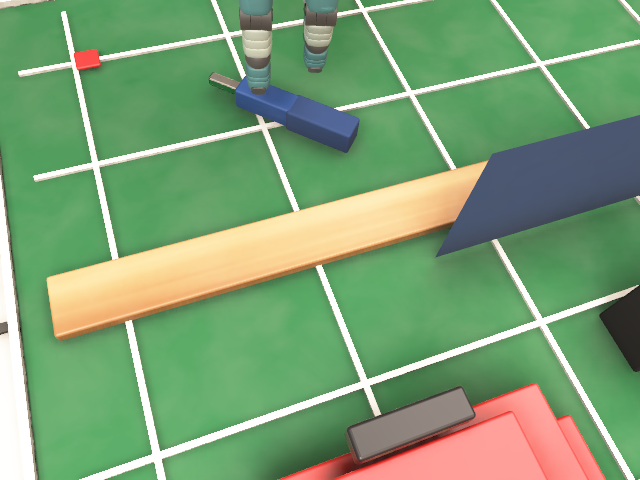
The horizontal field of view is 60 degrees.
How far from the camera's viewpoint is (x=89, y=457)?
29.4 cm

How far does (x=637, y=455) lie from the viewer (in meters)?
0.316

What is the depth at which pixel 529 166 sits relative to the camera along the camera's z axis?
298 millimetres

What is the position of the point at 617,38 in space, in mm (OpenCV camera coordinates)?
(262, -177, 490)

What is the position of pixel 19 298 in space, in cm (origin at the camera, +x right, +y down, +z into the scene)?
(-18.0, 3.5, 33.4)

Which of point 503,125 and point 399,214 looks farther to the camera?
point 503,125

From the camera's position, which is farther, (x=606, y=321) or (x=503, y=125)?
(x=503, y=125)

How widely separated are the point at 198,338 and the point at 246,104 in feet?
0.582

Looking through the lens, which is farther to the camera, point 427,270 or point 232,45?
point 232,45

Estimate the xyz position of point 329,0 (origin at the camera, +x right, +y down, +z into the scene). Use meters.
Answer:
(0.005, -0.131, 0.305)

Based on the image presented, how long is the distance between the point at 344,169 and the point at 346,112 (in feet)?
0.177

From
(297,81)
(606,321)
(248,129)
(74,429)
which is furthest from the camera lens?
(297,81)

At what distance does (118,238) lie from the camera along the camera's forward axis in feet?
1.175

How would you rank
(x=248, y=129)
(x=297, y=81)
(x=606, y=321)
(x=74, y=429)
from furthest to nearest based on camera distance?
(x=297, y=81) → (x=248, y=129) → (x=606, y=321) → (x=74, y=429)

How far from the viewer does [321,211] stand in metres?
0.369

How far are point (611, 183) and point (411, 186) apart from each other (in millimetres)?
128

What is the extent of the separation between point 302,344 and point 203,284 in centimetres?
7.0

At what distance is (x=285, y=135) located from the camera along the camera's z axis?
0.409 m

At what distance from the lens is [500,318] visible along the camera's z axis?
1.150 ft

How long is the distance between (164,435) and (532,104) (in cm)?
36.0

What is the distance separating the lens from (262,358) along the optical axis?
0.327 metres

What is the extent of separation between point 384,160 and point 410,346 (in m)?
0.140

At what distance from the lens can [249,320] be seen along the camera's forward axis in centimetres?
33.8
